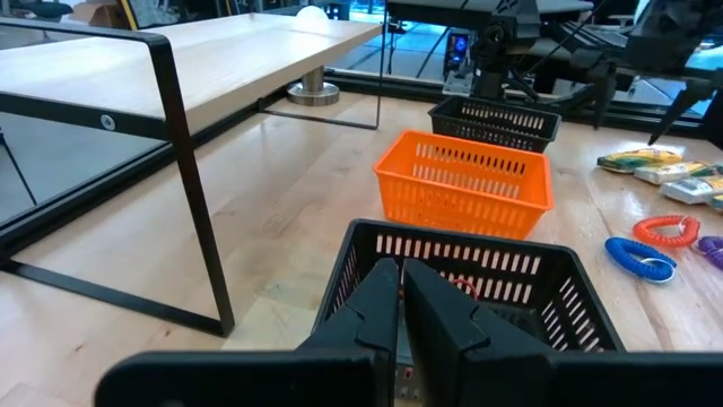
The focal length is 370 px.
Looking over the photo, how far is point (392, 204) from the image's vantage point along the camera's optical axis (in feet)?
1.12

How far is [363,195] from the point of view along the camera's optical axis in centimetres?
40.6

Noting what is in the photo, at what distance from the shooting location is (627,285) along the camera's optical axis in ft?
0.99

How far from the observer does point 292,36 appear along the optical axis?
37.3 centimetres

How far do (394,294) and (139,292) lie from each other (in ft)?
0.86

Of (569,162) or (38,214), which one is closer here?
(38,214)

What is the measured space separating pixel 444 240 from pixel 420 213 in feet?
0.26

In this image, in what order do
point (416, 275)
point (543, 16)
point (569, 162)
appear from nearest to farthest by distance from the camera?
point (416, 275) → point (569, 162) → point (543, 16)

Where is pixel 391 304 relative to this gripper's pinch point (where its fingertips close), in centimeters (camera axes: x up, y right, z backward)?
(-0.1, -0.5, 3.5)

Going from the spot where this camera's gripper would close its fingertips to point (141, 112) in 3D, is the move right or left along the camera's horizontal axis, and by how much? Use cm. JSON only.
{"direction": "left", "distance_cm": 11.3}

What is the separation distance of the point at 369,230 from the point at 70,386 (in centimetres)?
20.2

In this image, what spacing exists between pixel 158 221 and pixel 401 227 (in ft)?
0.79

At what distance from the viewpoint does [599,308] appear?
20.7 cm

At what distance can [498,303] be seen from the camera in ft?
0.88

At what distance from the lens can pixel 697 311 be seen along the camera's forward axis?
0.28 meters

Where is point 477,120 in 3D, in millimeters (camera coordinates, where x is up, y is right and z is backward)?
(132, 172, -557)

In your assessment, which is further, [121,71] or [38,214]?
[38,214]

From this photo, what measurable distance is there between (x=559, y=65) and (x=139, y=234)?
0.92m

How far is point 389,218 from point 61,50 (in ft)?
0.95

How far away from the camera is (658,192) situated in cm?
44.0

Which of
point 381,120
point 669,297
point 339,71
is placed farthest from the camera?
point 339,71

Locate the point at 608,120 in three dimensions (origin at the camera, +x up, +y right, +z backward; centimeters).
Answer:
(15.3, 43.0, -63.9)

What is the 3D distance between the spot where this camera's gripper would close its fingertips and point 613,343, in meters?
0.15

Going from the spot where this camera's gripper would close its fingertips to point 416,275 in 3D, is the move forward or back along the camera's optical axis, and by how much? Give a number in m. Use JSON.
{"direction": "back", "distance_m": 0.017}

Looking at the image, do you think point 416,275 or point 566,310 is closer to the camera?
point 416,275

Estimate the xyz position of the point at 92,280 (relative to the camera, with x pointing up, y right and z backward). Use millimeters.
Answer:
(-57, -210, -280)

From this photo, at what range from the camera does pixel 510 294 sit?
0.873 ft
